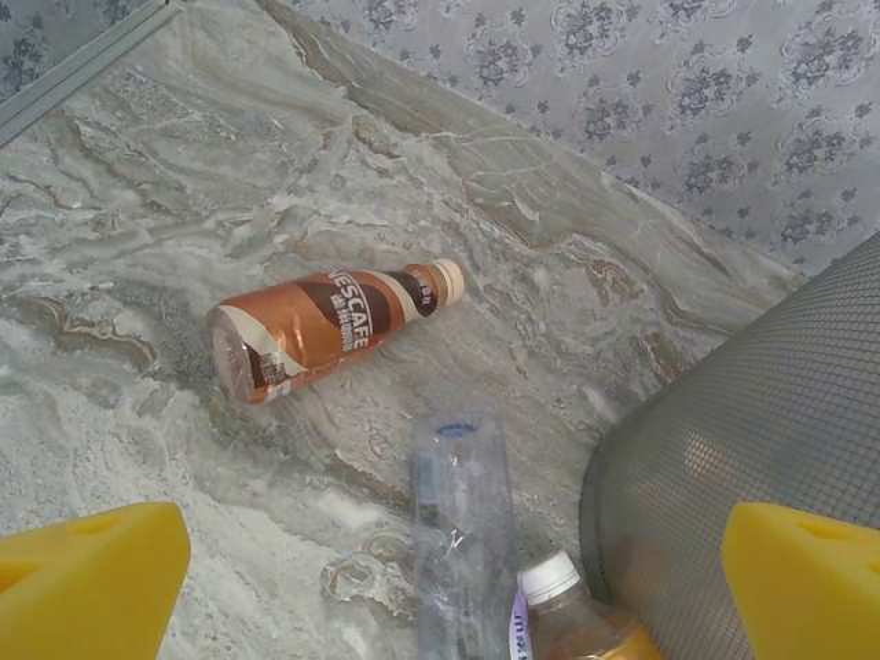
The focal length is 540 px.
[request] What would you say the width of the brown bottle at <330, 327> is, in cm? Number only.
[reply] 5.3
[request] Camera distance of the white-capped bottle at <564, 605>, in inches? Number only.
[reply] 10.7
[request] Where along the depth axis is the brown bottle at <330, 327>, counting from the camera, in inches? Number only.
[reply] 11.5
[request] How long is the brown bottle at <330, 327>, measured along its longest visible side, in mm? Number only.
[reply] 167
